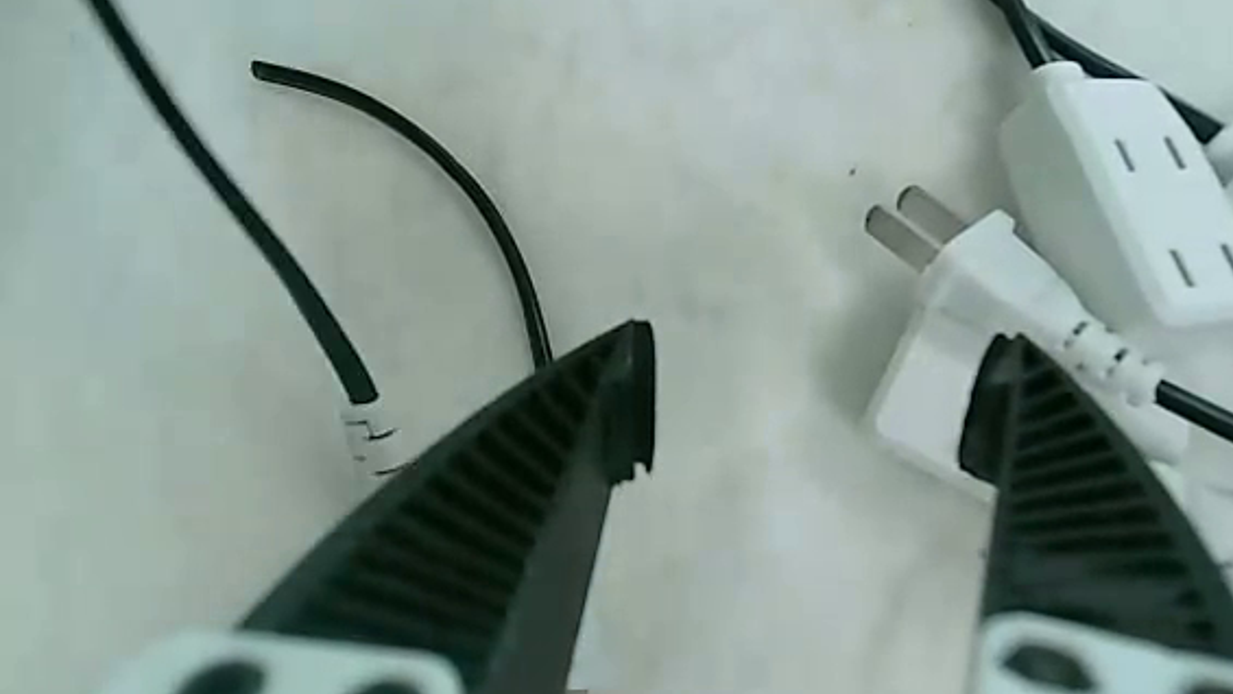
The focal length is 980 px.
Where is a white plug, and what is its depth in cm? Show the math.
Pixel: (1118, 190)
Endpoints: (1045, 65), (1188, 325)
Size in pixels = √((1188 − 1045)² + (325 − 65)²) = 297 px
True size ≈ 5.4 cm
Distance = focal length × true size ÷ size in pixels = 980 × 5.4 ÷ 297 = 17.8 cm
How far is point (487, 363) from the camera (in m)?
0.201
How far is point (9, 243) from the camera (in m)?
0.225
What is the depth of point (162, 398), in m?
0.210
